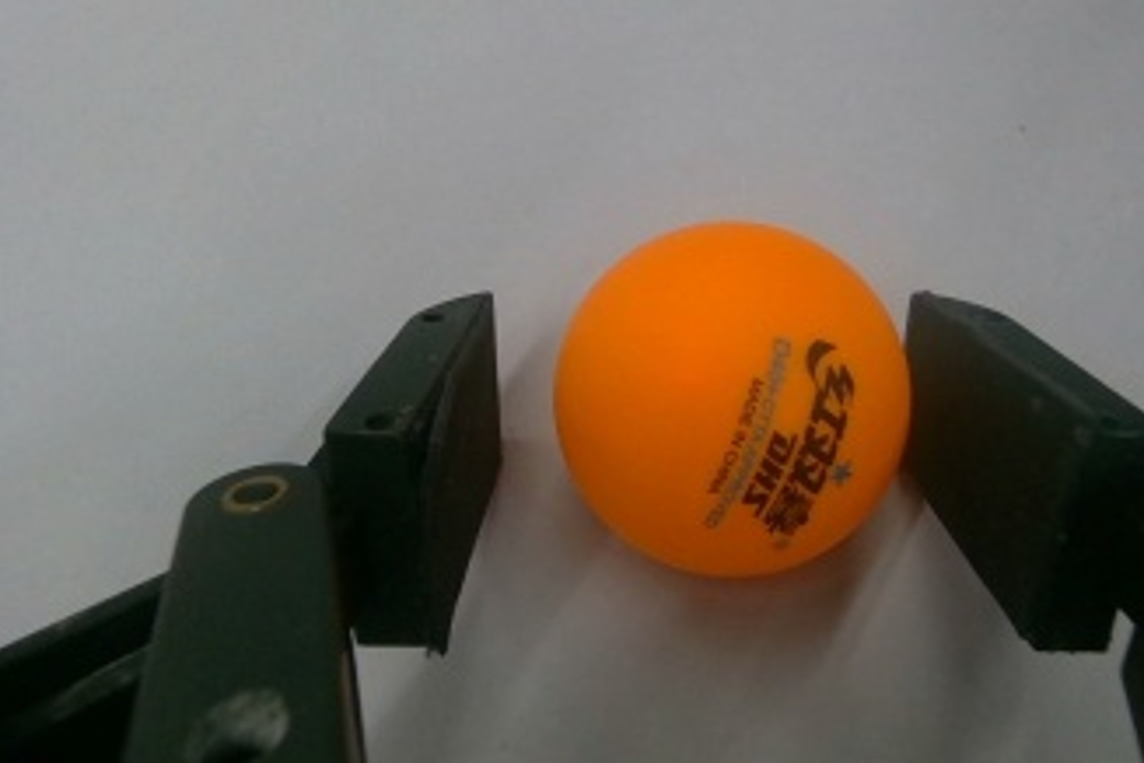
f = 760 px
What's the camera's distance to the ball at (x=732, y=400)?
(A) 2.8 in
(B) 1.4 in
A

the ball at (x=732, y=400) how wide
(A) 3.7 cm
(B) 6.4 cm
A

